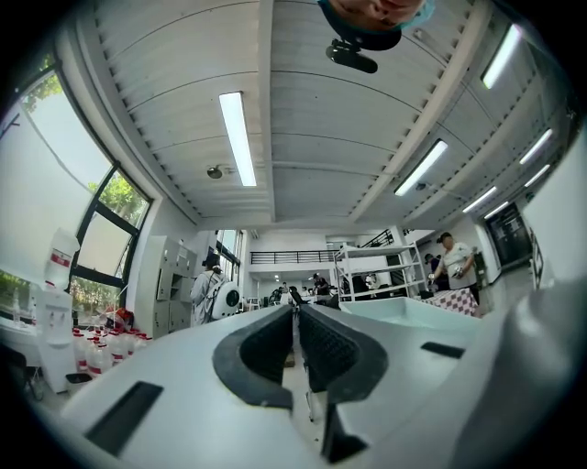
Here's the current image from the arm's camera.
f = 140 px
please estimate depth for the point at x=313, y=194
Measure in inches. That's 105.0 inches.
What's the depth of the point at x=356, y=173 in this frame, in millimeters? About 2185 millimeters from the camera.
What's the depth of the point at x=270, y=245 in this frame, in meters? 5.739 meters, roughly.
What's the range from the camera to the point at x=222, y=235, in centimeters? 500.0 centimeters, roughly.
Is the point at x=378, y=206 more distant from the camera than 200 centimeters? yes
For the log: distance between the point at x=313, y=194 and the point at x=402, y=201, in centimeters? I'd say 233.5 centimeters.
